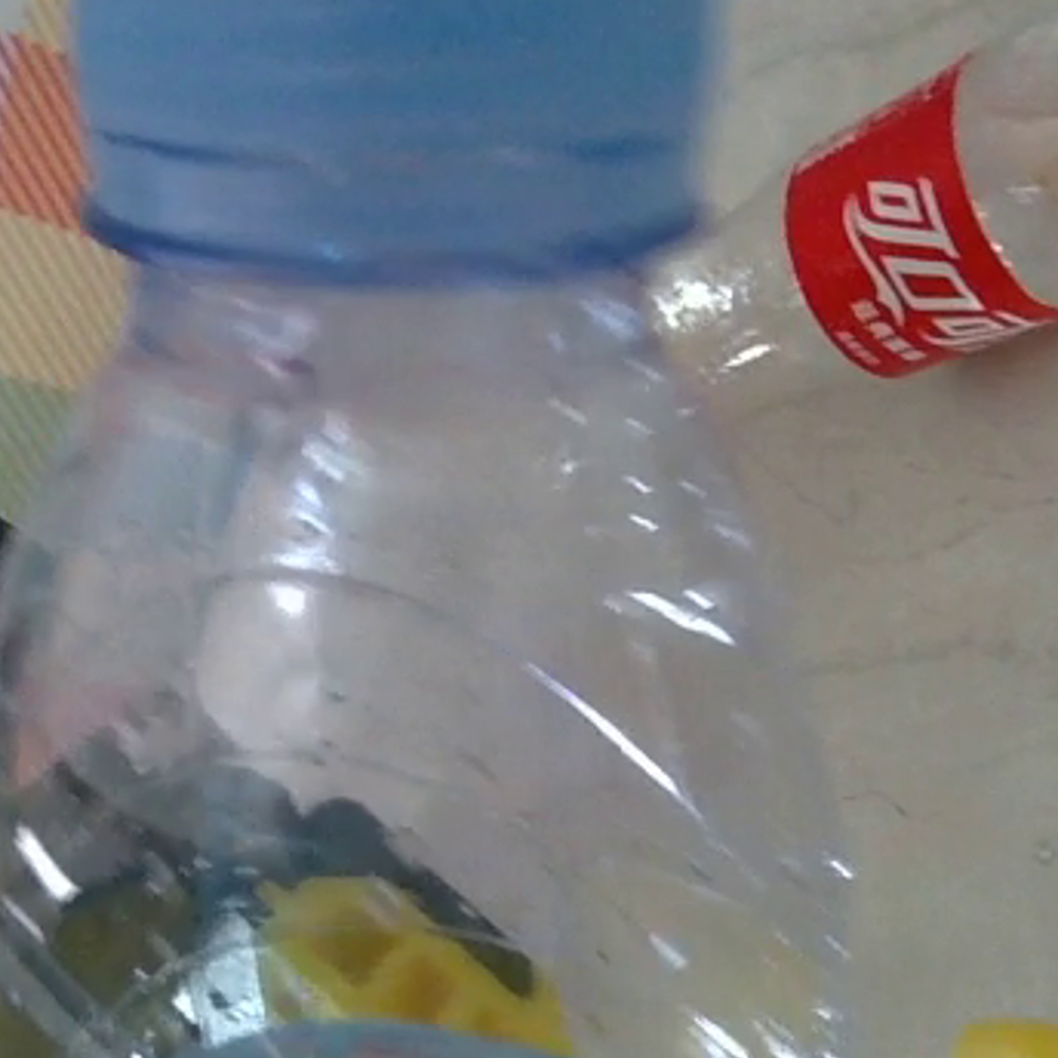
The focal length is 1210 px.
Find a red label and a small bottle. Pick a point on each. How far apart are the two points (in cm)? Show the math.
Red label: pixel (902, 275), depth ~ 26.8 cm
Small bottle: pixel (991, 207), depth ~ 25.0 cm
Offset across the image ~ 1.4 cm
Depth offset = 26.8 - 25.0 = 1.8 cm
Straight-line distance = sqrt(offset across the image**2 + depth offset**2) = sqrt(1.4**2 + 1.8**2) = 2.3 cm
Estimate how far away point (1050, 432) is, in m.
0.29
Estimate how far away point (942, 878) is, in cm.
29.9
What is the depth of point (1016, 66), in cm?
26.1
